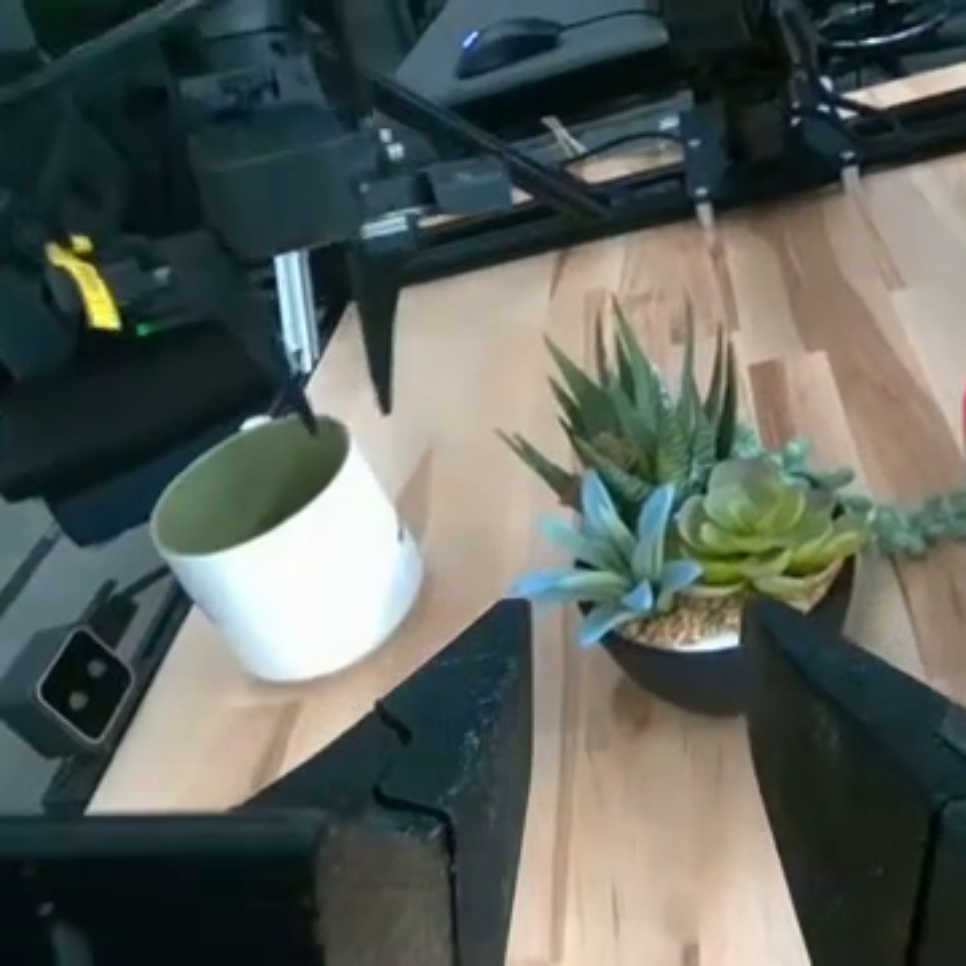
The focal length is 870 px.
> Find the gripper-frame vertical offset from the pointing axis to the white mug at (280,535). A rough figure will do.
0.09 m down
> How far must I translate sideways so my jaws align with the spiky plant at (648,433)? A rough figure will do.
0.02 m to the right
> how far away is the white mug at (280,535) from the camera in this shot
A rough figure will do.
0.35 m
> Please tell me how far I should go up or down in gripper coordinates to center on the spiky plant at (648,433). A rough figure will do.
0.04 m down
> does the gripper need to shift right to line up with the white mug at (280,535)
no
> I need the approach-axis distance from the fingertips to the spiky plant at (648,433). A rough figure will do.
0.20 m
